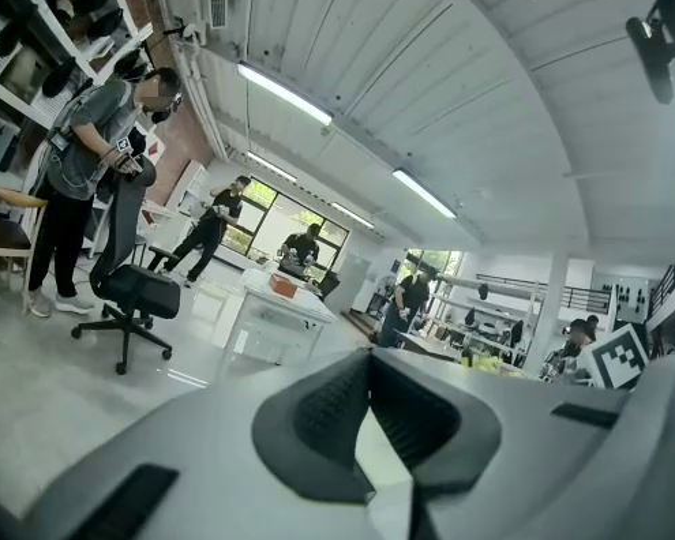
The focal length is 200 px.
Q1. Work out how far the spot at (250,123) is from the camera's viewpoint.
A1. 126 in

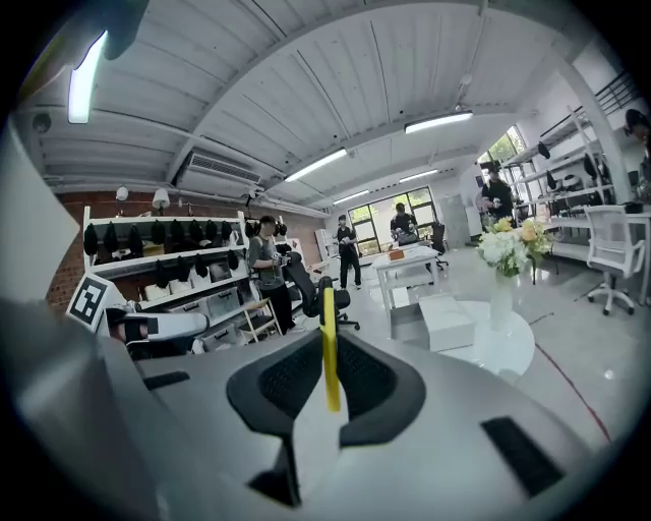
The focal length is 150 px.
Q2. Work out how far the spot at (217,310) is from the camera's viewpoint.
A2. 60 in

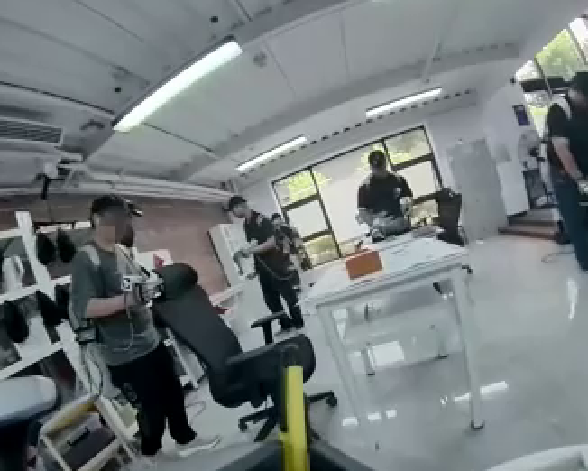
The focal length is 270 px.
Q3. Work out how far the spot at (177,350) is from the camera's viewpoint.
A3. 91 in

